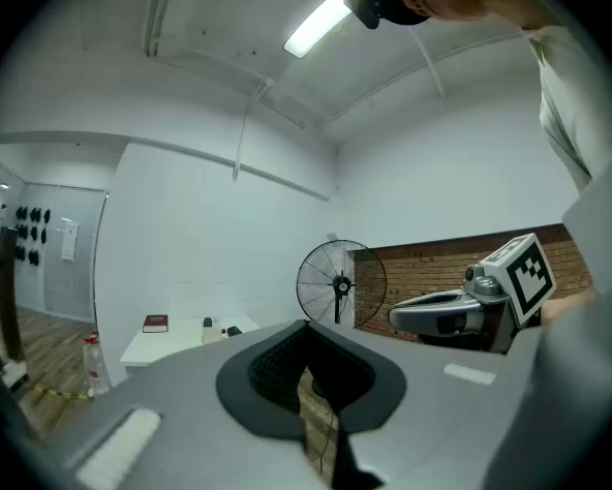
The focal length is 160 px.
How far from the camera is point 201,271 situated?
1056 millimetres

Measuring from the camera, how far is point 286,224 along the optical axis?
5.337ft

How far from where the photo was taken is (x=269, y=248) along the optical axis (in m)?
1.465

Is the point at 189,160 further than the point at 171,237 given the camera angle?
Yes

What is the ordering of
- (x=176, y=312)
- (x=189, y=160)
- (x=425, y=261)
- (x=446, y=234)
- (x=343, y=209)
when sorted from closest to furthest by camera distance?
(x=176, y=312), (x=189, y=160), (x=446, y=234), (x=425, y=261), (x=343, y=209)

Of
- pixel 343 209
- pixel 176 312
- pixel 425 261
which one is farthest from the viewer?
pixel 343 209

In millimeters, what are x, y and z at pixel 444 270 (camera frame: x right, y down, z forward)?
(1349, 237, 1229)

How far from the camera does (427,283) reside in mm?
1328

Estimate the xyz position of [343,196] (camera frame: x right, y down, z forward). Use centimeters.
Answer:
(52.3, -67.0, 209.4)

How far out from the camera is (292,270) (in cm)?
160.7

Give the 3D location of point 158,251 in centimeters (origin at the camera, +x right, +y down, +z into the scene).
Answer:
(-105.3, 4.0, 86.7)

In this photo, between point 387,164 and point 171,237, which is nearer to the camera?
point 171,237

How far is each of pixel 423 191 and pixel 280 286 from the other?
5.724ft

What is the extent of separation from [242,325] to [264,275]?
1.642 feet

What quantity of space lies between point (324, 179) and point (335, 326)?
7.088ft

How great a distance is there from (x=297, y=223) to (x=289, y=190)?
386mm

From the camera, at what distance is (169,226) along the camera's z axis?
928mm

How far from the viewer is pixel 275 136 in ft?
5.181

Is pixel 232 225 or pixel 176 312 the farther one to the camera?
pixel 232 225

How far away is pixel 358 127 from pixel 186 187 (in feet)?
7.479

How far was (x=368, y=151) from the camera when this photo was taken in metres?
1.849

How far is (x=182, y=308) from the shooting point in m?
0.925

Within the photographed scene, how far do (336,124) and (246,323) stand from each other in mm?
2613
